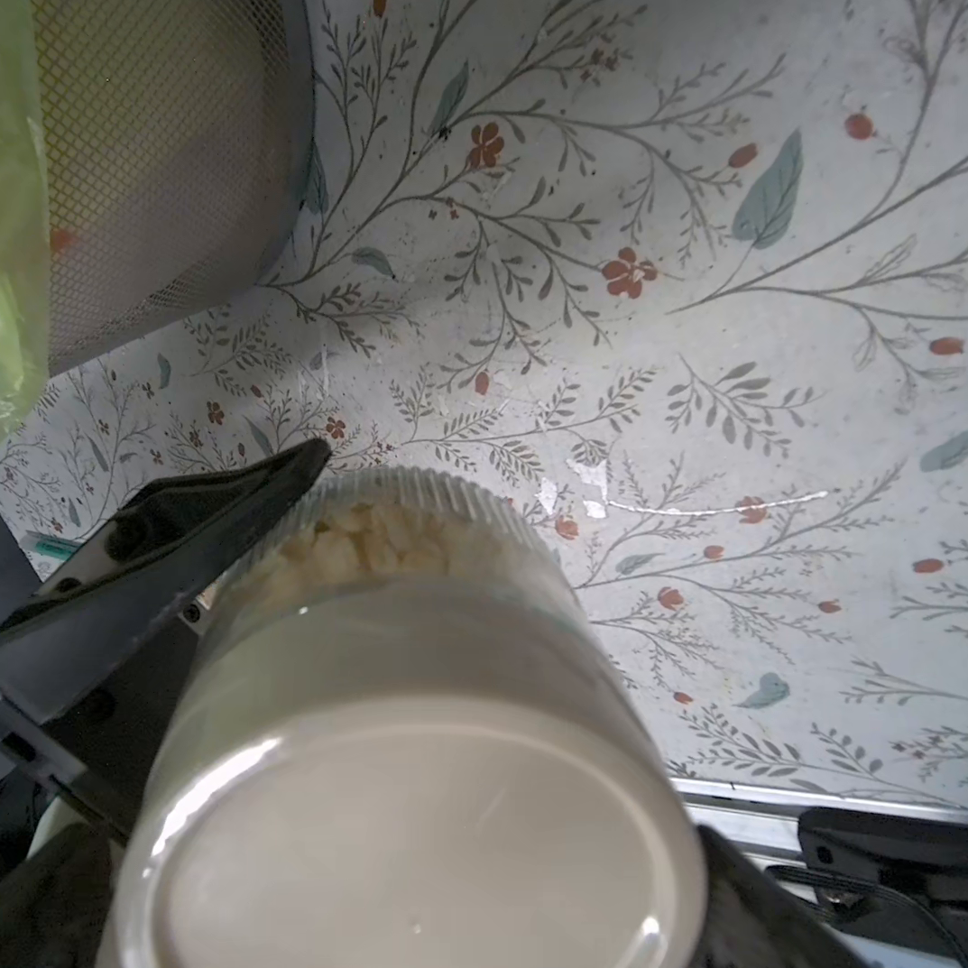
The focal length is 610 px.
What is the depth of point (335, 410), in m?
0.356
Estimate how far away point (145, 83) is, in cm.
21.2
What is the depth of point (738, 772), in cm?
31.6
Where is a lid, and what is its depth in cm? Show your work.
Pixel: (430, 891)
Opposite edges: (155, 881), (701, 879)
Size in pixels = √((701 - 155)² + (881 - 879)²) = 546 px
Actual size ≈ 7.0 cm
Depth = focal length × actual size / size in pixels = 610 × 7.0 / 546 = 7.8 cm
